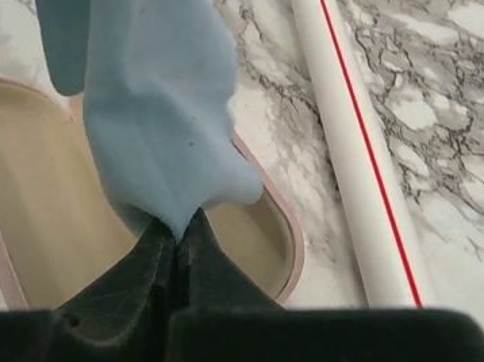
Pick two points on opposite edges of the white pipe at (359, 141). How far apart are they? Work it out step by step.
Real span ~ 2.3 cm
Opposite edges: (330, 150), (382, 135)
Span in pixels = sqrt((382 - 330)**2 + (150 - 135)**2) = 54 px
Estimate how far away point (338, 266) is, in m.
0.225
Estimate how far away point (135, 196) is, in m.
0.118
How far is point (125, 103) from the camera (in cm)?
11.9
